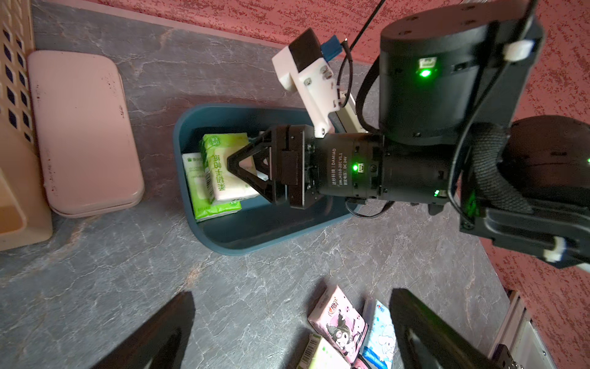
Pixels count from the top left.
Q: Hit the green packet @ [206, 212] sideways toward the nearest side edge of the frame. Which way is that, right or left?
A: left
Q: A crop window starts centred on the image; to move it farther from the pink case @ [93, 180], should it slide left or right?
A: right
Q: Suppose two copies of the green packet @ [206, 212] slid sideways at the same speed in opposite directions. Which way, right or left, is the one that exits the photo last going?
A: right
Q: Which direction, right or left, would you tug the pink case @ [93, 180] to get it nearer the middle of the image?
A: right
